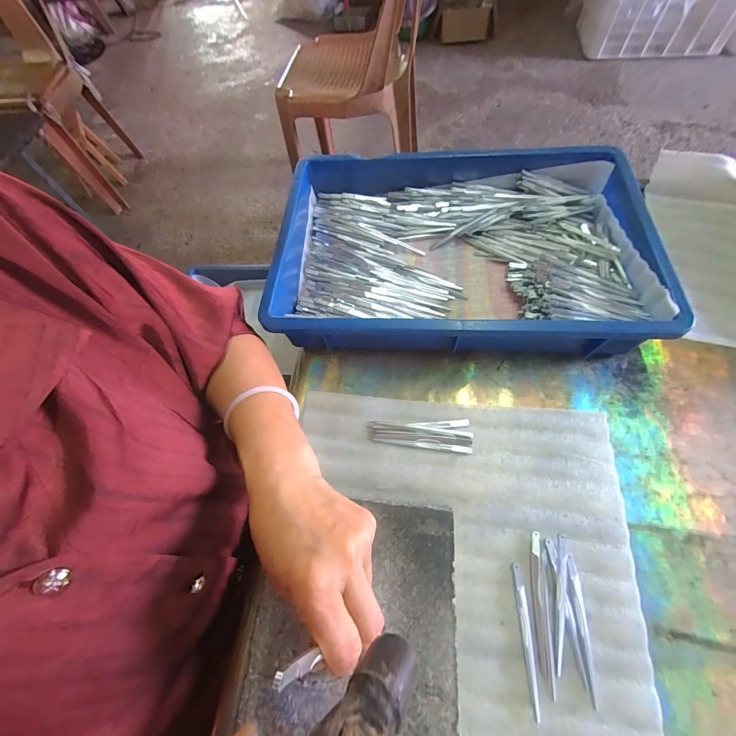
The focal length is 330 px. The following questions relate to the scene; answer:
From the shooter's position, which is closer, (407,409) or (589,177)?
(407,409)

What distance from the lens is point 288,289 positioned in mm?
450

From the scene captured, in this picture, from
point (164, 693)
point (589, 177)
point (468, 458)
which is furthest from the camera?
point (589, 177)

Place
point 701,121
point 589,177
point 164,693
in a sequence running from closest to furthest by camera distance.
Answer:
1. point 164,693
2. point 589,177
3. point 701,121

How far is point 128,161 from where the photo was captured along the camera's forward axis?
5.442 feet

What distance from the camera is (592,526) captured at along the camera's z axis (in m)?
0.308

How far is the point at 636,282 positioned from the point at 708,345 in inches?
4.41

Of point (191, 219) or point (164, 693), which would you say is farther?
point (191, 219)

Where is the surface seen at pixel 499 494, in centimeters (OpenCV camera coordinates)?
(12.9, 12.4, 32.8)

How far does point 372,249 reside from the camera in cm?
46.4

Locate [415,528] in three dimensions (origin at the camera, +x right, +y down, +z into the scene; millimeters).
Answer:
(39, 132, 275)

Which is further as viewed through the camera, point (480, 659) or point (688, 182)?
point (688, 182)

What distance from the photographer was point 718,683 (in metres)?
0.261

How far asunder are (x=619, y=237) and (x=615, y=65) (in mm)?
1976

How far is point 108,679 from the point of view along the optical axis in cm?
17.8

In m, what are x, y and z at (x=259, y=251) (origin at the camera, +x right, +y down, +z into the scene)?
(-0.433, -0.463, 1.330)

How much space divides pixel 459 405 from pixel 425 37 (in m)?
2.501

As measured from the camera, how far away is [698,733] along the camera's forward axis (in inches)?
9.81

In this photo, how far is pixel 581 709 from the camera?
256 millimetres

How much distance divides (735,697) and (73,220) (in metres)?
0.593

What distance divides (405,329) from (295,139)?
39.32 inches

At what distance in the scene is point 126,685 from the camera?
7.23 inches

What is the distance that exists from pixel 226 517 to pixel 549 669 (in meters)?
0.287
